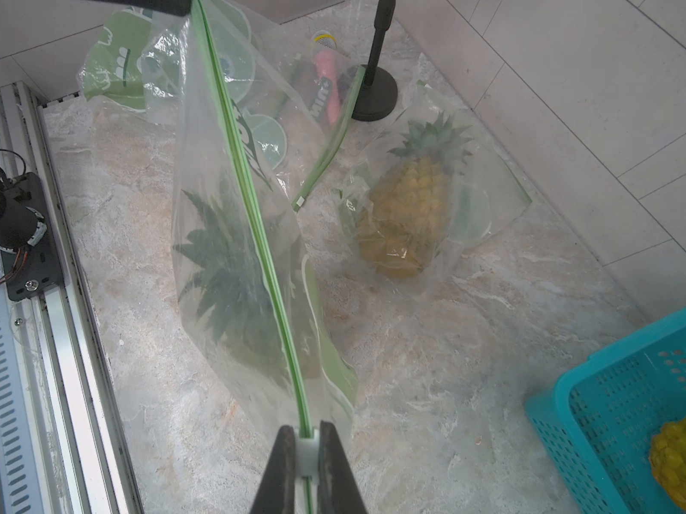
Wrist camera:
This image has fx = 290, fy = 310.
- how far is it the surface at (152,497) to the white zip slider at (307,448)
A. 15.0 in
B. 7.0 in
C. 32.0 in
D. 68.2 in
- A.
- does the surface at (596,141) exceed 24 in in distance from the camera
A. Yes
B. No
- B.
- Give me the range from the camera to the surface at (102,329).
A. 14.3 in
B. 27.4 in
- A.
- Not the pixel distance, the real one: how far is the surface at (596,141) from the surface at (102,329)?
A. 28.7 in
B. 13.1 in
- A.
